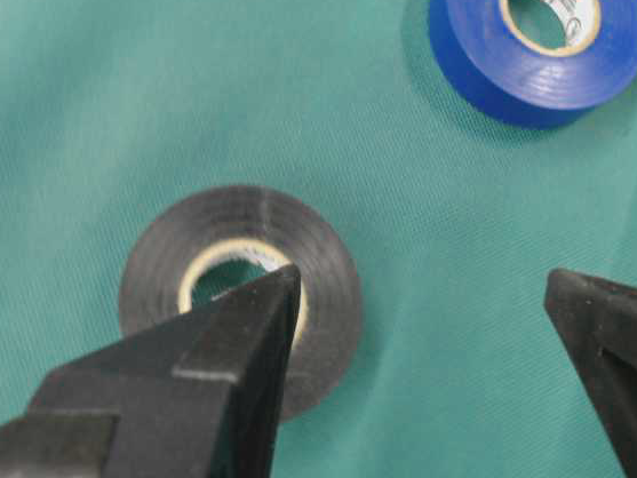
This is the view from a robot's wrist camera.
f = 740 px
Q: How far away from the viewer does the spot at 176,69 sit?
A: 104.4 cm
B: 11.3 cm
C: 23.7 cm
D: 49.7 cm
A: C
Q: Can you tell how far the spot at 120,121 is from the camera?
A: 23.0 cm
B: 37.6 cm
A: A
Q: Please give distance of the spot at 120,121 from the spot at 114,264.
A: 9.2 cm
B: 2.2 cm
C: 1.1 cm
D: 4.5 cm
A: D
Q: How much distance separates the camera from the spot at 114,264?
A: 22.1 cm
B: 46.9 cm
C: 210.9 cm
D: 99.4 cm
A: A
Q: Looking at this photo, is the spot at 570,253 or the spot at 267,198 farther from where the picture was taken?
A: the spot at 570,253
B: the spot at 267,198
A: A
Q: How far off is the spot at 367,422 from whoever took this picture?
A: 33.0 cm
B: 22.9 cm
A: B
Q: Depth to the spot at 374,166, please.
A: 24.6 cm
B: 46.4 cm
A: A
